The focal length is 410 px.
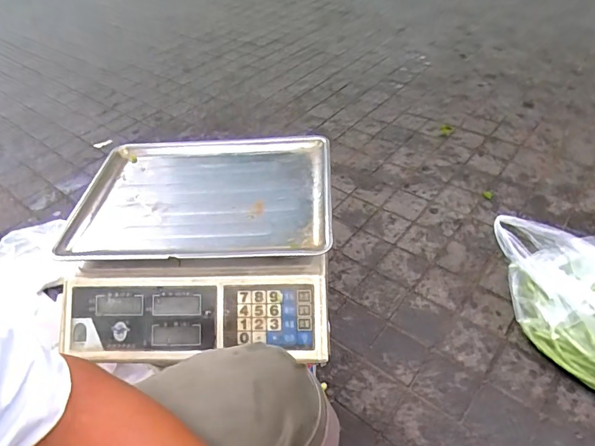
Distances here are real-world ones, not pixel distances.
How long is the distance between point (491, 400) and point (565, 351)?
0.172 m

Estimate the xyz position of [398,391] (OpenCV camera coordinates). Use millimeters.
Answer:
(198, 328, 799)

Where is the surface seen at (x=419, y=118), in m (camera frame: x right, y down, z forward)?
(0.438, -0.377, 1.476)

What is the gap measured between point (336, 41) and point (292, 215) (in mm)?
1658

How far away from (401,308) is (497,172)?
61.1 centimetres

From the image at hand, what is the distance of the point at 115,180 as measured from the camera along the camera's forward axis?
1.974 ft

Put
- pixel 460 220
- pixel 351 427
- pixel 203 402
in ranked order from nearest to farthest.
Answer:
pixel 203 402 → pixel 351 427 → pixel 460 220

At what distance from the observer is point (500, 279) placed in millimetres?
963

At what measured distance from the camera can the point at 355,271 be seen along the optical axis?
1.028m

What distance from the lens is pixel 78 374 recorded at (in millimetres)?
272

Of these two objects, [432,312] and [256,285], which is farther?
[432,312]

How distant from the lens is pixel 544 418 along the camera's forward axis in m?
0.746

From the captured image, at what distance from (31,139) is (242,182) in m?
1.528

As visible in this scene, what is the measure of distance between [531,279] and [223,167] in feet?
2.260

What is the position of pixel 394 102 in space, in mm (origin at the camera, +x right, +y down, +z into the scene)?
(377, -469, 1591)

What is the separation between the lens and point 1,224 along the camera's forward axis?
4.457 ft

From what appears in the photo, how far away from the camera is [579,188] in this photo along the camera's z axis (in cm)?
118.0

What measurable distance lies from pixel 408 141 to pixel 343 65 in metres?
0.587

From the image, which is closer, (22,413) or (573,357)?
(22,413)

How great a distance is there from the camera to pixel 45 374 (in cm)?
25.4

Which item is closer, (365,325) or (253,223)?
(253,223)

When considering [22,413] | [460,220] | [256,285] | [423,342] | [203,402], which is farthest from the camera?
[460,220]

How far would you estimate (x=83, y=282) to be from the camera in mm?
499
